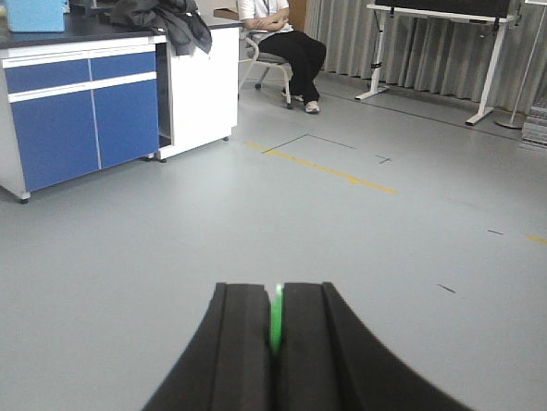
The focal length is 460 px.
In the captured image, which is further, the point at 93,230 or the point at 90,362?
the point at 93,230

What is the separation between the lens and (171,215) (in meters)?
2.16

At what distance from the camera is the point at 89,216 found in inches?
83.07

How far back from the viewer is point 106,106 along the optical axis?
225.4 centimetres

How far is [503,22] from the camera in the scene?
340.0 cm

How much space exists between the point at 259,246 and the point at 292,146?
125.1 centimetres

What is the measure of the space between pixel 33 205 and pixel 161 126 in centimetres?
85.6

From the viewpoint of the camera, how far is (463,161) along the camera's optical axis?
3.01 meters

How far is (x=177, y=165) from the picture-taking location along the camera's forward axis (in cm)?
269.1

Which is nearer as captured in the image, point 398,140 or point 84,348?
point 84,348

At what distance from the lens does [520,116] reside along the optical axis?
400.4cm

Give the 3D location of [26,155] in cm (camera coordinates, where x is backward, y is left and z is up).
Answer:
(-202.3, 108.9, 21.9)

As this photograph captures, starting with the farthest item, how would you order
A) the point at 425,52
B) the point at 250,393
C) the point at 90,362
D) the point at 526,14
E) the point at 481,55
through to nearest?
the point at 425,52, the point at 481,55, the point at 526,14, the point at 90,362, the point at 250,393

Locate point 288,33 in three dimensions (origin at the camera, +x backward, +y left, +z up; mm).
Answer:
(-3725, -121, 1410)

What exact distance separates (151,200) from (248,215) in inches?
19.66

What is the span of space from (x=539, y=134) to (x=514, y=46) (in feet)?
3.41

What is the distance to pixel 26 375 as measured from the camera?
1.32m

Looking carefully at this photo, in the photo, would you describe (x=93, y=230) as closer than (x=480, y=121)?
Yes

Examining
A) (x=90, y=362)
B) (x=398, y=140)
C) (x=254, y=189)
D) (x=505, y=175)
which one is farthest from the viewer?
(x=398, y=140)

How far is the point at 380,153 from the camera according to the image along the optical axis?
10.018ft

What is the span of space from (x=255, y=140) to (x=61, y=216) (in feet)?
4.72

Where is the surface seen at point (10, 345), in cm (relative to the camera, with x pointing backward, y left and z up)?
(-140.8, 79.9, -42.7)

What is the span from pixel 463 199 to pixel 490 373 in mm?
1264
